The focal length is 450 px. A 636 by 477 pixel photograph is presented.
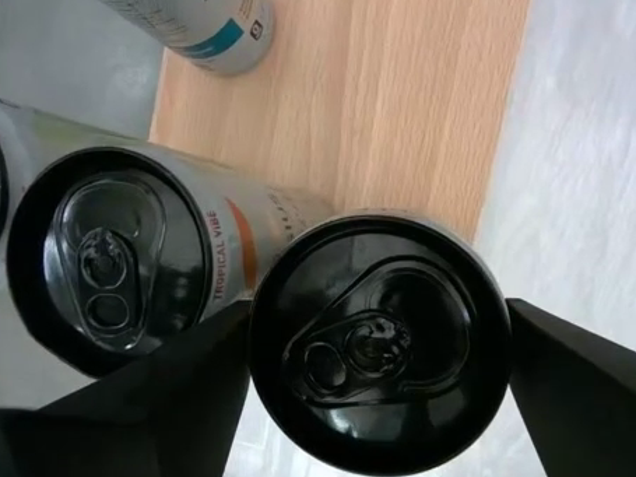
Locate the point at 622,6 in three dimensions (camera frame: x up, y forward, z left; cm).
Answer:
(17.7, 33.6, -23.3)

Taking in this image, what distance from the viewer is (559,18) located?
34.7 cm

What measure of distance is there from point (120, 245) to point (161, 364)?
37 mm

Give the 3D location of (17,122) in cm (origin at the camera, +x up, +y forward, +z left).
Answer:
(3.0, 11.8, 7.8)

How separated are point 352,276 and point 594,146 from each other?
33.8 centimetres

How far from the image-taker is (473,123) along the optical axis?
0.737 ft

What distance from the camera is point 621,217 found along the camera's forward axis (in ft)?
1.116

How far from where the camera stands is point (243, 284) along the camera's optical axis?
0.108 m

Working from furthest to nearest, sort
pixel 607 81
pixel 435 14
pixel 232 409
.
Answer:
1. pixel 607 81
2. pixel 435 14
3. pixel 232 409

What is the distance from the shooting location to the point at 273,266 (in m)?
0.092

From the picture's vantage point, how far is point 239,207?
111mm

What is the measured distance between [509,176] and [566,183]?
43 mm

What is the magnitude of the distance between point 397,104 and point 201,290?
0.570 feet

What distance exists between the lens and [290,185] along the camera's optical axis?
24.9 centimetres

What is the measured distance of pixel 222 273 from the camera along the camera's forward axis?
9.9 cm

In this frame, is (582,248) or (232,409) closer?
(232,409)

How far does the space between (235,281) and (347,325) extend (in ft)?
0.098

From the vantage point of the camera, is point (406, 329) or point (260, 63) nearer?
point (406, 329)

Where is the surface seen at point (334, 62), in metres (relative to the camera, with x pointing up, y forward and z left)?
(0.095, 0.243, -0.009)

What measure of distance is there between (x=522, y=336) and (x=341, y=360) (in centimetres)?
3.7

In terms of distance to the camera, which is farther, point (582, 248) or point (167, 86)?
point (582, 248)

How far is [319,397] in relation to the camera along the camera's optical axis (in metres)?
0.091

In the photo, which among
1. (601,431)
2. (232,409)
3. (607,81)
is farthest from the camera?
(607,81)
